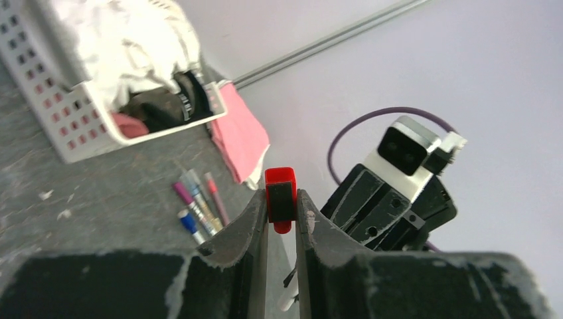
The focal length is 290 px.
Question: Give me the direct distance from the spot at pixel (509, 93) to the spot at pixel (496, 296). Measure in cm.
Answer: 89.5 centimeters

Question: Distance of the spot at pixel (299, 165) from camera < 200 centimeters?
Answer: yes

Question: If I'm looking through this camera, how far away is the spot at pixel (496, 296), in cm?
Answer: 3.1 centimeters

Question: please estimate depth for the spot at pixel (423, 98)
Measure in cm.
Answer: 77.9 centimeters

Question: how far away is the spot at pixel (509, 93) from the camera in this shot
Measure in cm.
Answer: 71.9 centimeters

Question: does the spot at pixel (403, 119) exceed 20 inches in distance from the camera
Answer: no

